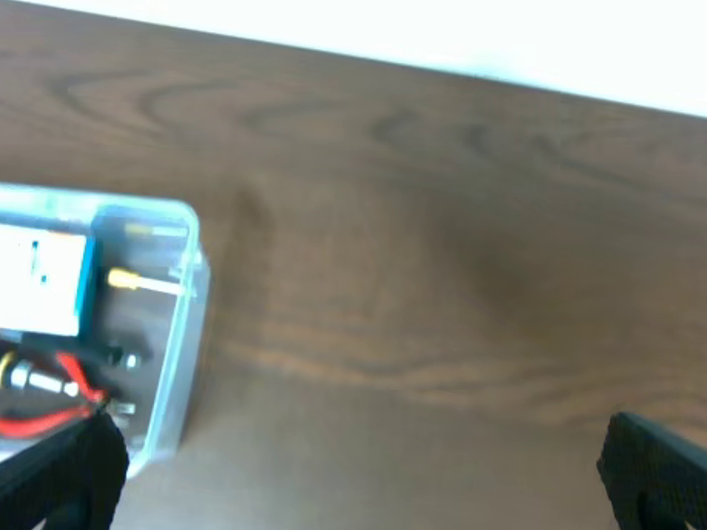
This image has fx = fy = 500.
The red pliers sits 38 cm from the camera.
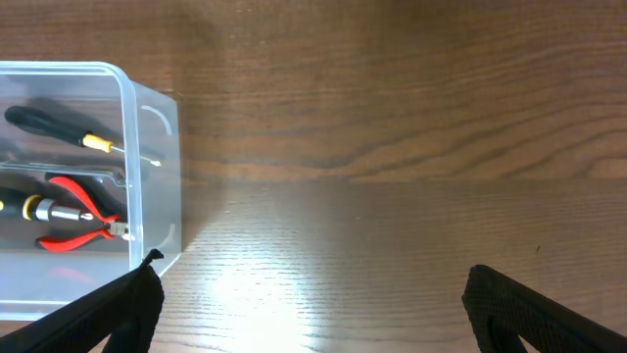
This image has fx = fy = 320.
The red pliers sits 32 cm from the camera.
